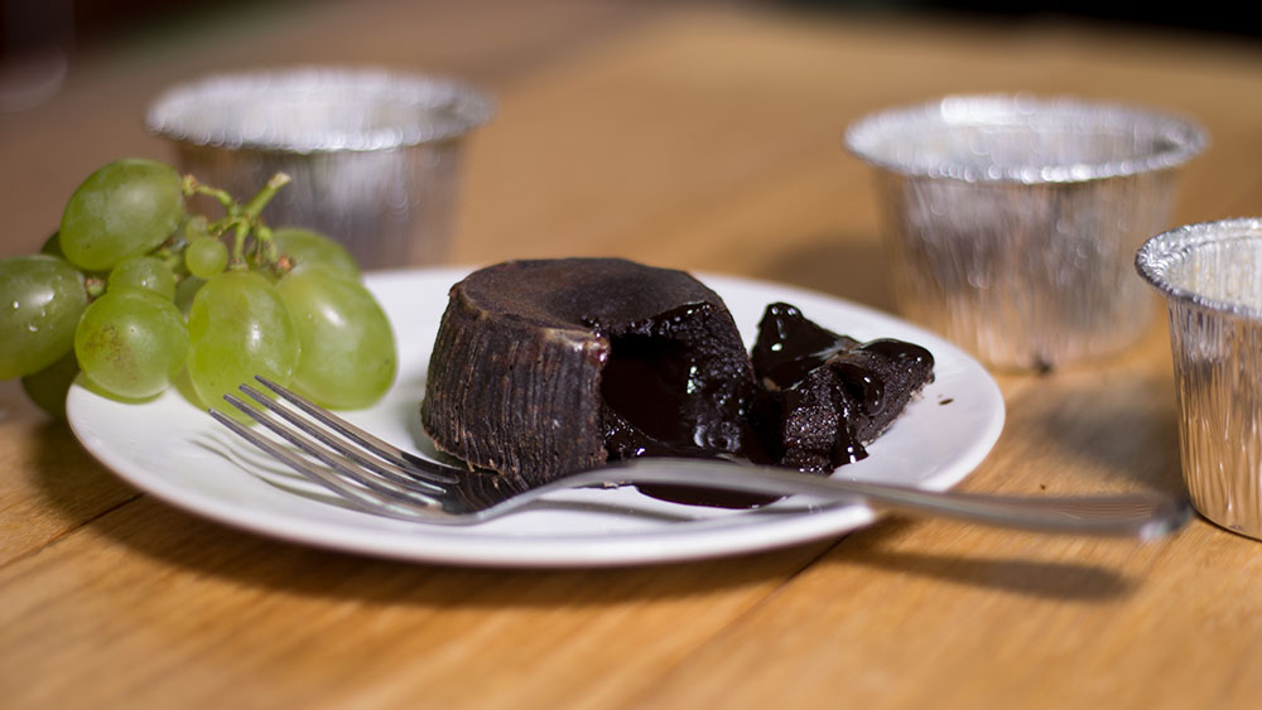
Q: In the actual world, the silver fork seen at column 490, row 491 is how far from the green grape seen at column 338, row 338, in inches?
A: approximately 2.3 in
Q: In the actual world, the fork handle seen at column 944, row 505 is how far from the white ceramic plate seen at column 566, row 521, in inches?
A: approximately 2.8 in
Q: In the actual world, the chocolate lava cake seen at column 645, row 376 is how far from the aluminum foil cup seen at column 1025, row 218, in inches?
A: approximately 4.3 in
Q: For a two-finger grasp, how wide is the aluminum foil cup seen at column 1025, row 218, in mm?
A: approximately 69 mm
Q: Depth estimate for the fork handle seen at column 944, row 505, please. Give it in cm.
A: approximately 35.2 cm
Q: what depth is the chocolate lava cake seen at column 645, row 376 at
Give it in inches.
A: approximately 16.4 in
